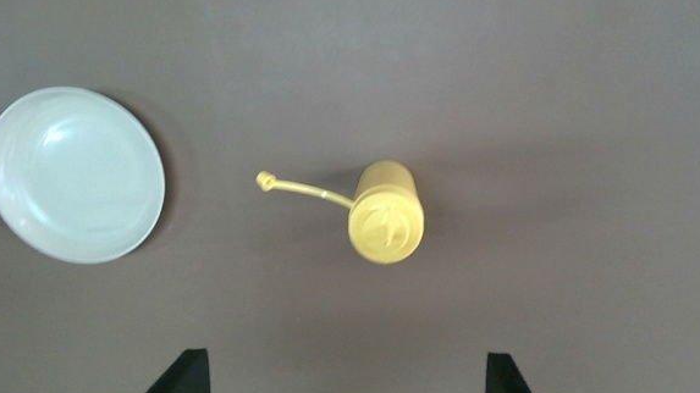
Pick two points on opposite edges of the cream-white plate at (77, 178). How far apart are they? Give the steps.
Real size ≈ 19.9 cm
Opposite edges: (76, 88), (76, 261)
Size in the image = 261 - 88 = 173 px
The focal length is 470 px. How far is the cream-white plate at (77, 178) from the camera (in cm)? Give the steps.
Depth = focal length * real size / size in the image = 470 * 19.9 / 173 = 54.1 cm
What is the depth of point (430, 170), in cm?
54.4
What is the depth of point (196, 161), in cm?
54.3
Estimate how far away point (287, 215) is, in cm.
55.6
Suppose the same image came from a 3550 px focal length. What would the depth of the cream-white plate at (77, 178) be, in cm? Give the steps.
Depth = focal length * real size / size in the image = 3550 * 19.9 / 173 = 408.4 cm
